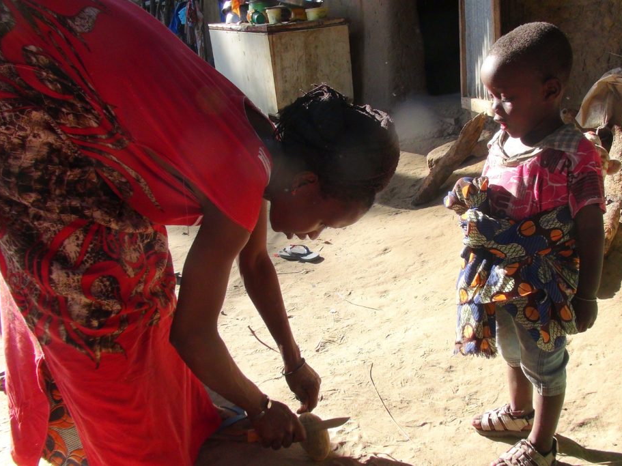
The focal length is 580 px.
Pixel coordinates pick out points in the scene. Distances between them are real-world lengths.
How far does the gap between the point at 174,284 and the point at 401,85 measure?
16.1ft

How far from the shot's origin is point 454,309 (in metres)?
3.12

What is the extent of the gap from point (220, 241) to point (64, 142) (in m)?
0.39

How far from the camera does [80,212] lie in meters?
1.32

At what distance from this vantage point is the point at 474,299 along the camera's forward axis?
1950 millimetres

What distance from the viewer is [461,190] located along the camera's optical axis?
1.95 metres

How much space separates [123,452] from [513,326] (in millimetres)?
1334

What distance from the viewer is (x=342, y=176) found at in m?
1.38

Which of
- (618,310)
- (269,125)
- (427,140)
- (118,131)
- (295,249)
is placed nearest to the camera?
(118,131)

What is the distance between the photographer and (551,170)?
1.78 metres

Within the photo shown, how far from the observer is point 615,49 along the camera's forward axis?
3986 mm

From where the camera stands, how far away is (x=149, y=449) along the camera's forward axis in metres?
1.65

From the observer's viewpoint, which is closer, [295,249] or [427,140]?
[295,249]

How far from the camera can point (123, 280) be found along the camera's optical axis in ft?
4.73

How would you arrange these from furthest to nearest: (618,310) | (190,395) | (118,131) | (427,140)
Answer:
(427,140) → (618,310) → (190,395) → (118,131)

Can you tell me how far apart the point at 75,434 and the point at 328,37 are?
5.27 metres

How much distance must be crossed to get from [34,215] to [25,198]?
0.05 meters

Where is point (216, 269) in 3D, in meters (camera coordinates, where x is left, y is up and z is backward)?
(0.21, -0.08, -1.28)

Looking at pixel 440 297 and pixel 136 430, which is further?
pixel 440 297

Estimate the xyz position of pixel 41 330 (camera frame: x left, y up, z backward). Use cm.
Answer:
(67, -24, -143)

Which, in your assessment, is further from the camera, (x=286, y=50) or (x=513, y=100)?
(x=286, y=50)

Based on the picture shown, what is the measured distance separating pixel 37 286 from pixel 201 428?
81 centimetres

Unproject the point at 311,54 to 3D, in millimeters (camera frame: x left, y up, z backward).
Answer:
(0, 1896, -6216)
